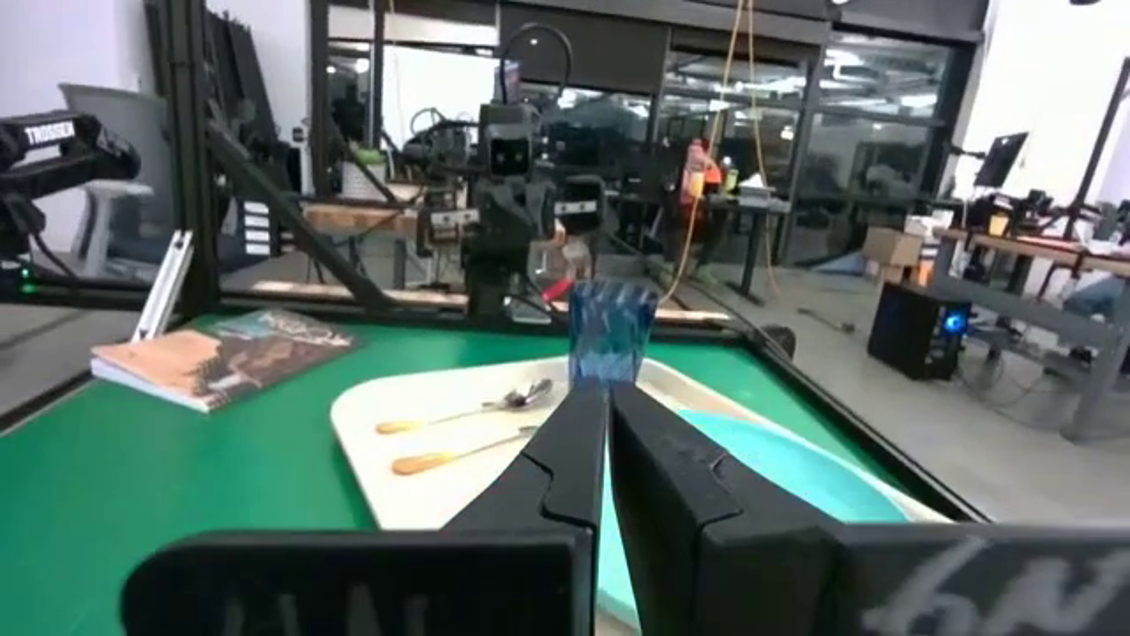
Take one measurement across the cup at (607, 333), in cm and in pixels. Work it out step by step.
True size ≈ 7.5 cm
Edges: (571, 333), (648, 333)
Size in the image = 648 − 571 = 77 px
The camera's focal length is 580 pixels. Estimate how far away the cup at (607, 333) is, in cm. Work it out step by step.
Distance = focal length × true size ÷ size in the image = 580 × 7.5 ÷ 77 = 56.5 cm
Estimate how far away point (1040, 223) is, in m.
3.210
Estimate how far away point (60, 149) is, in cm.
70.0
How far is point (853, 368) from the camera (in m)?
3.385
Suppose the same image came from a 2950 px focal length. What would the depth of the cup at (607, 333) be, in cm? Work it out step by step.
Distance = focal length × true size ÷ size in the image = 2950 × 7.5 ÷ 77 = 287.3 cm
